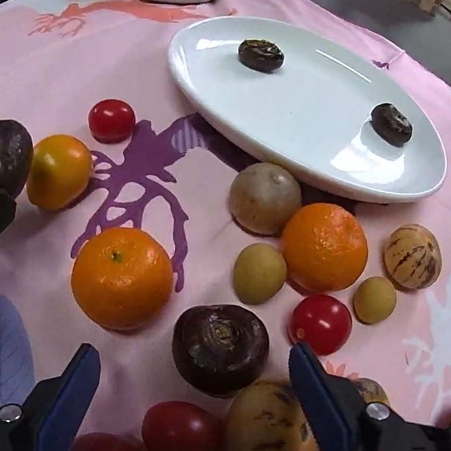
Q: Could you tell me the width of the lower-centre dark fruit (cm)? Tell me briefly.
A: Maybe 4.1 centimeters.
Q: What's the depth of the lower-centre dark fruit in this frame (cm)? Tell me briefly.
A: It's about 13.0 centimeters away.
